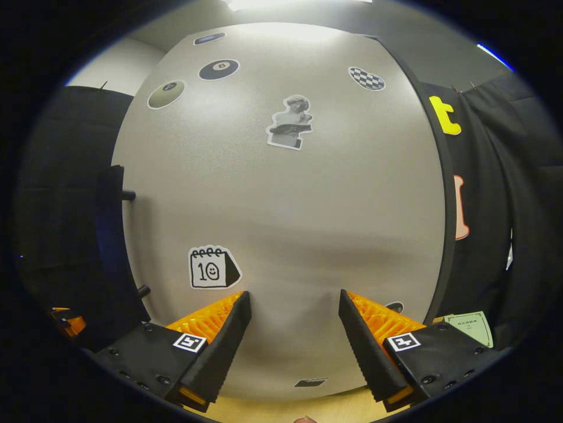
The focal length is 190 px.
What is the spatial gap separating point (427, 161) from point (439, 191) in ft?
0.125

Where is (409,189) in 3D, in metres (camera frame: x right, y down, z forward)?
(0.117, -0.024, 0.143)

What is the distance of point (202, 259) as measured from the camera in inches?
5.31

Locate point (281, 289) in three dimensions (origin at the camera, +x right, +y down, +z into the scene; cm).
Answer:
(-0.1, 7.0, 13.6)

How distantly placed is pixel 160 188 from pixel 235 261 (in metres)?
0.093

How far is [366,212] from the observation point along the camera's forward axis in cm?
14.0

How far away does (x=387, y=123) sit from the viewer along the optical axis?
14.3 cm

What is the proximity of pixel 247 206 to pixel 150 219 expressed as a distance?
8.9 cm

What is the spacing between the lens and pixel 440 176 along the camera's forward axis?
14.5 cm

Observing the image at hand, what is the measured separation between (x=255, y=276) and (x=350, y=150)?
0.455 feet

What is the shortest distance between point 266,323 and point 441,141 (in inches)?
11.02

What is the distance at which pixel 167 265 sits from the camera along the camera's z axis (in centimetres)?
13.3

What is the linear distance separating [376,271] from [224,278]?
0.128 meters

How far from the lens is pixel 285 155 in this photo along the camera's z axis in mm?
140

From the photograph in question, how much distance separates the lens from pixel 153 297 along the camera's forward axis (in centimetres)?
13.1

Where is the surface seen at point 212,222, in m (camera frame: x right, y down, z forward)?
(-0.053, 0.009, 0.136)

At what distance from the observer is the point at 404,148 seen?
0.144 metres

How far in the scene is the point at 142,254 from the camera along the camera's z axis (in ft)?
0.432
